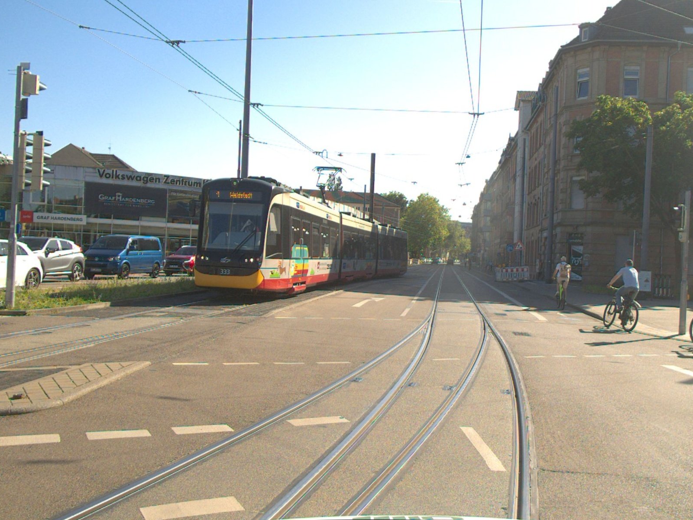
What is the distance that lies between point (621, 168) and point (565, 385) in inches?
1235

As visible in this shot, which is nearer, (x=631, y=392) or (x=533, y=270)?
(x=631, y=392)

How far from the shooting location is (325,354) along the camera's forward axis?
37.5 ft

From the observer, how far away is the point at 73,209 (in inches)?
2445

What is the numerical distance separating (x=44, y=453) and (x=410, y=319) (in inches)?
536

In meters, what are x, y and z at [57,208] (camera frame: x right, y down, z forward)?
(-22.86, -3.87, 56.22)

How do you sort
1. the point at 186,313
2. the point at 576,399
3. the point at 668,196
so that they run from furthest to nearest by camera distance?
the point at 668,196 > the point at 186,313 > the point at 576,399

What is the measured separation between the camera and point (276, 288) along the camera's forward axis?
20.7 metres

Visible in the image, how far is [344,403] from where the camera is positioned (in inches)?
304

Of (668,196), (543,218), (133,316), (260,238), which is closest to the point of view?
(133,316)

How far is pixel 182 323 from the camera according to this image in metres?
15.1

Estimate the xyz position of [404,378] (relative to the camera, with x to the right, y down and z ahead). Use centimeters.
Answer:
(78, 152, 941)

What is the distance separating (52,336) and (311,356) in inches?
189

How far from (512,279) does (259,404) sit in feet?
156

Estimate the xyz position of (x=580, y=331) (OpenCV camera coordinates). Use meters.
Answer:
(5.92, 1.73, 17.51)

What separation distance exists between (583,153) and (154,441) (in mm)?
39042

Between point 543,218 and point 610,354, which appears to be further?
point 543,218

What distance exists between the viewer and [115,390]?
7.86 m

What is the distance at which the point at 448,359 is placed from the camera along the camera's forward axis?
1139 cm

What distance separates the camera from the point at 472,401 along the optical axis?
26.4 ft

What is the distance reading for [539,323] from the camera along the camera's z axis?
63.7 ft

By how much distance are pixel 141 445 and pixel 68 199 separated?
2329 inches

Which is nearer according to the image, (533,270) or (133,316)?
(133,316)
